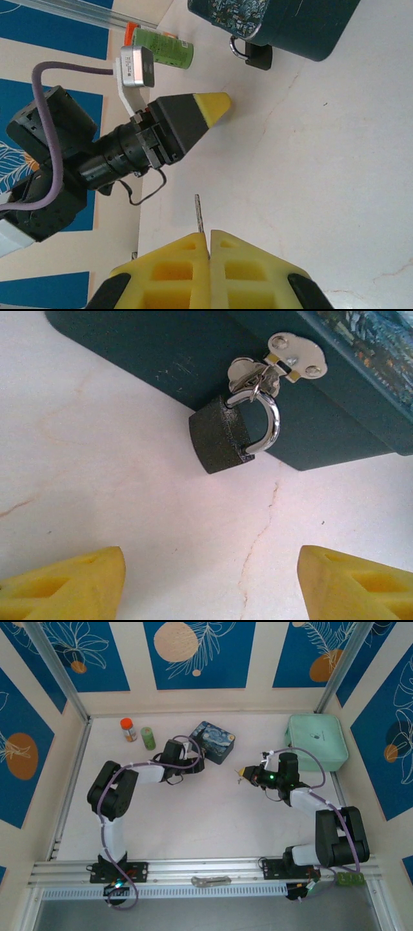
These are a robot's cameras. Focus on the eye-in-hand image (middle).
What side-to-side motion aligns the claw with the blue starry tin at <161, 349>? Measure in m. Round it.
0.02 left
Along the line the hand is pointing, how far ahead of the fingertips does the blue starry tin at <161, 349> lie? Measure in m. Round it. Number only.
0.05
